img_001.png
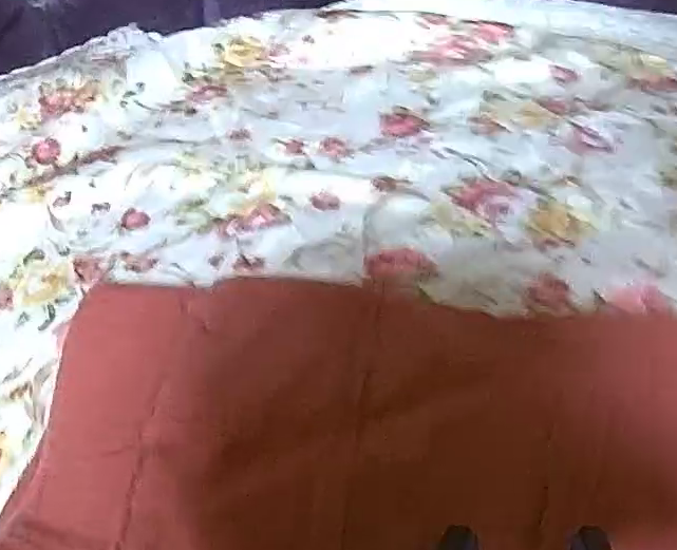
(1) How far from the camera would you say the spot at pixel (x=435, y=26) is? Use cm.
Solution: 41.0
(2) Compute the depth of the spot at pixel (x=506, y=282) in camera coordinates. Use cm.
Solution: 26.7
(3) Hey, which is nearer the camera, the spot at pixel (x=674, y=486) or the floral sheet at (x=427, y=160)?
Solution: spot at pixel (x=674, y=486)
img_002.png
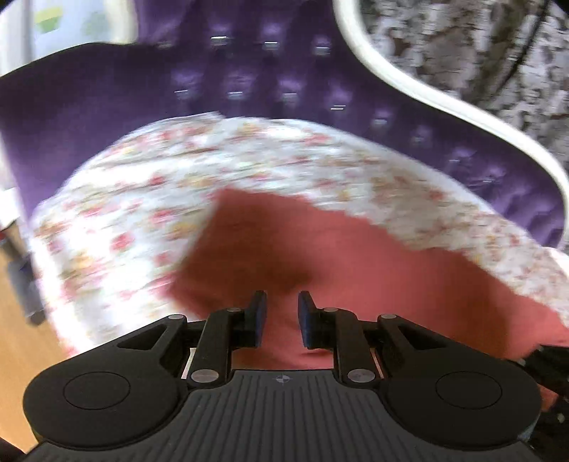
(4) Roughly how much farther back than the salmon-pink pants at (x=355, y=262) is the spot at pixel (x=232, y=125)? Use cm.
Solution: 17.8
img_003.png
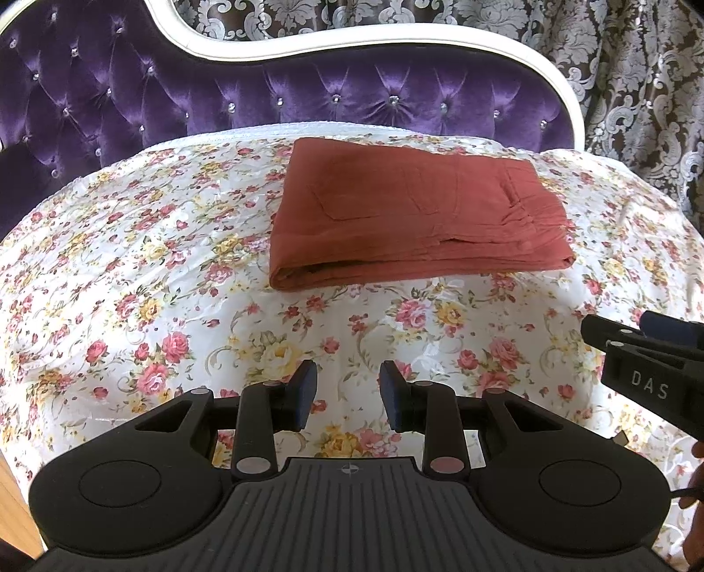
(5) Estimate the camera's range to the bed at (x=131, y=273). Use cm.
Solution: 27.3
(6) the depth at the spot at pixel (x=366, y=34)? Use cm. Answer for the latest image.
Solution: 42.5
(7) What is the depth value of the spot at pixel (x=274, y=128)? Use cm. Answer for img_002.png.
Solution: 45.3
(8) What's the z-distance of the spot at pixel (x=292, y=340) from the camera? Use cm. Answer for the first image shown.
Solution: 21.8
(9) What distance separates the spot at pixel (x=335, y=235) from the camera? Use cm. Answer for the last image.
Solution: 25.9
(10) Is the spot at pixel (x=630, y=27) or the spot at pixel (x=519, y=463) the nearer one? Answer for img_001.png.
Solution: spot at pixel (x=519, y=463)
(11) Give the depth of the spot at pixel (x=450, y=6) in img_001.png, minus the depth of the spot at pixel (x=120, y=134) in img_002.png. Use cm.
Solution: 9.2
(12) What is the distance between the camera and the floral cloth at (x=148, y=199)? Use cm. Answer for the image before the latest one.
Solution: 28.2
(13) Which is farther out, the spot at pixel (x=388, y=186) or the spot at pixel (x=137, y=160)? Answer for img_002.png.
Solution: spot at pixel (x=388, y=186)
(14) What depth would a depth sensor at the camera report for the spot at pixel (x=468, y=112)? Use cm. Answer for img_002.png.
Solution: 41.5
